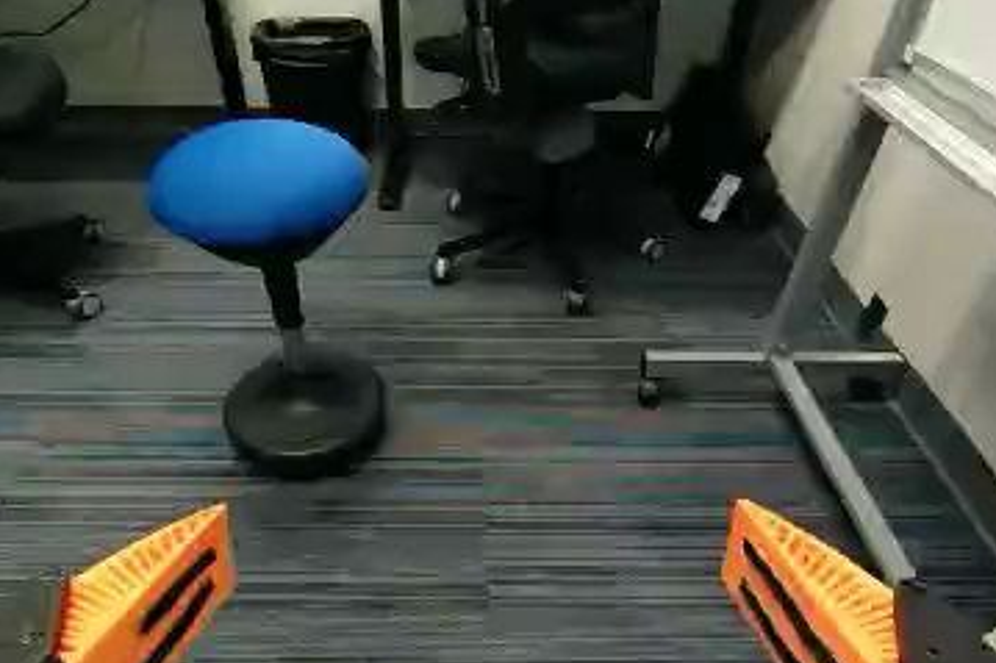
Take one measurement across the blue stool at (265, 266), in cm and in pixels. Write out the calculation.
Real size ~ 62.0 cm
Opposite edges: (254, 119), (281, 476)
Size in pixels = sqrt((281 - 254)**2 + (476 - 119)**2) = 358 px
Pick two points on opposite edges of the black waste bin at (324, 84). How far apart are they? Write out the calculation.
Real size ~ 32.9 cm
Opposite edges: (268, 86), (368, 83)
Size in pixels = sqrt((368 - 268)**2 + (86 - 83)**2) = 100 px
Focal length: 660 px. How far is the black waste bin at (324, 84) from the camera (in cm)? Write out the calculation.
Depth = focal length * real size / size in pixels = 660 * 32.9 / 100 = 217.1 cm
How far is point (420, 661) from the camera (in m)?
1.018
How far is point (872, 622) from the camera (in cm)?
12.9
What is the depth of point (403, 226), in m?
2.009
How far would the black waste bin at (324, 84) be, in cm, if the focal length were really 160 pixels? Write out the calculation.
Depth = focal length * real size / size in pixels = 160 * 32.9 / 100 = 52.6 cm
